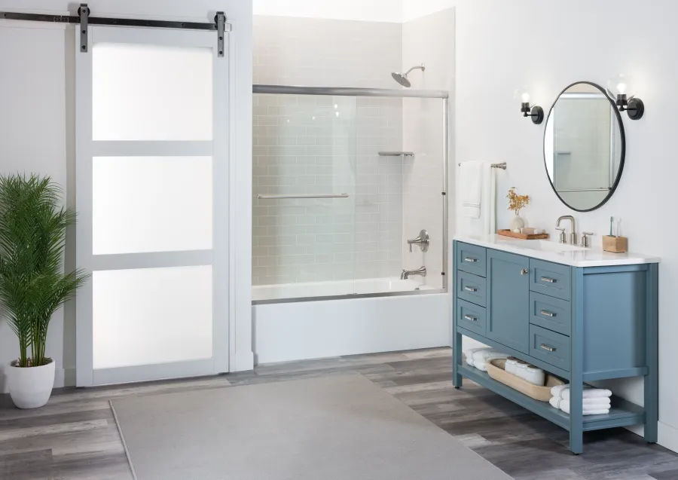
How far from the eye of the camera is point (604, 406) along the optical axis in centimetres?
334

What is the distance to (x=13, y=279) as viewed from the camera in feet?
12.7

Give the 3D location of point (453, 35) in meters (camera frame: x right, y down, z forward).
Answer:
(0.78, -1.40, 5.11)

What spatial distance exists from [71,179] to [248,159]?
1025 millimetres

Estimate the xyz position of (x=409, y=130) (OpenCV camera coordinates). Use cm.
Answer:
(48, -75, 512)

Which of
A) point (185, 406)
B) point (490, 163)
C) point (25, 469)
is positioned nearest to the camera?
point (25, 469)

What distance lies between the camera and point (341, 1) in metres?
5.95

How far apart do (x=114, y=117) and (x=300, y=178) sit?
1.22 meters

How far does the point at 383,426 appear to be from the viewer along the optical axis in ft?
11.7

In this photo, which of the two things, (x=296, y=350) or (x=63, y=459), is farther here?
(x=296, y=350)

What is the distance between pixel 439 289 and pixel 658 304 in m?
2.07

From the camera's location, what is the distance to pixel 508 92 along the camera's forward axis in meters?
4.45

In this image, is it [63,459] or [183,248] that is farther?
[183,248]

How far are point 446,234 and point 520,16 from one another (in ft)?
5.16

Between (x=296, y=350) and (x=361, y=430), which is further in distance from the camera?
(x=296, y=350)

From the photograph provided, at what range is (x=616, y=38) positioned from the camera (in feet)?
11.6

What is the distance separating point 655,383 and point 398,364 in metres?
1.72

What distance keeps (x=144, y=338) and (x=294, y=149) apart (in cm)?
151

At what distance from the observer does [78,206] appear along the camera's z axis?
4.23 m

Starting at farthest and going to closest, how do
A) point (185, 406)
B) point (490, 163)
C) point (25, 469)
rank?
point (490, 163), point (185, 406), point (25, 469)

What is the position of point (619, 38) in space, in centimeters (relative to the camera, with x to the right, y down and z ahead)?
(131, -94, 350)

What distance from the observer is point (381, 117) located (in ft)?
16.5

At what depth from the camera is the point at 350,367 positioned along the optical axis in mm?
4648
